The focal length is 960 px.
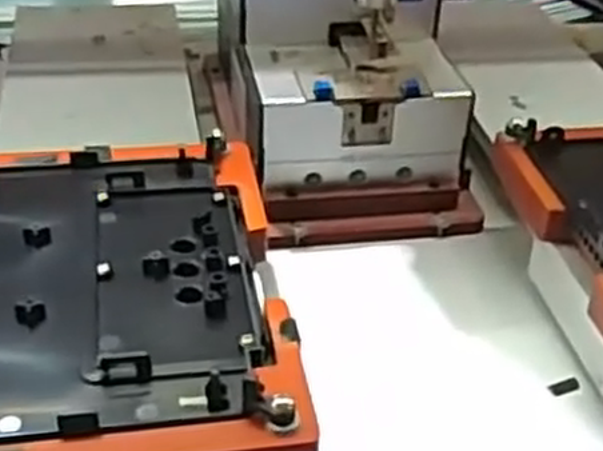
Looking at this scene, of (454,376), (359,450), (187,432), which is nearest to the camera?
(187,432)

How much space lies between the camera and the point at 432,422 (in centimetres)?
44.4

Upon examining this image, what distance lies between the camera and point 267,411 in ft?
1.131

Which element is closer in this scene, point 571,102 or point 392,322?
point 392,322

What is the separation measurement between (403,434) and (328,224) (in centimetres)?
15.6

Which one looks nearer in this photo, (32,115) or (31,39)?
(32,115)

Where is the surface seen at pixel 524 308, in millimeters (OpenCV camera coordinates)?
(120, 45, 508)

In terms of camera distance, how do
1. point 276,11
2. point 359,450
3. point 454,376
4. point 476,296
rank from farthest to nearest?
point 276,11
point 476,296
point 454,376
point 359,450

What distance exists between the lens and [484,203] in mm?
587

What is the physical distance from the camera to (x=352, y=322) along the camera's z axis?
0.493 m

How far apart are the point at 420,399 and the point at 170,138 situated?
0.771 feet

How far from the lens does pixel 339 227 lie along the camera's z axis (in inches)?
21.90

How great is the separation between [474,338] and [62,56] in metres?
0.364

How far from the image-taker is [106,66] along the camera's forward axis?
659 mm

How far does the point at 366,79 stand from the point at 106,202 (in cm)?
17.3

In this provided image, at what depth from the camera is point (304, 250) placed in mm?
544

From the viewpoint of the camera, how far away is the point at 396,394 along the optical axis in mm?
455

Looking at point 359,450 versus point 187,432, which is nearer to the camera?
point 187,432

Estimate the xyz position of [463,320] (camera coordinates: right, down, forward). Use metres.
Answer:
(0.086, 0.050, 0.502)

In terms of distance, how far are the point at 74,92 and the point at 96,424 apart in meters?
0.329

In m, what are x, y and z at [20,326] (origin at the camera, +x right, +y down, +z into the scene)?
(-0.112, 0.040, 0.386)

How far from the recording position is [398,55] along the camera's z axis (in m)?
0.576

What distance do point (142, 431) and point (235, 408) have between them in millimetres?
34
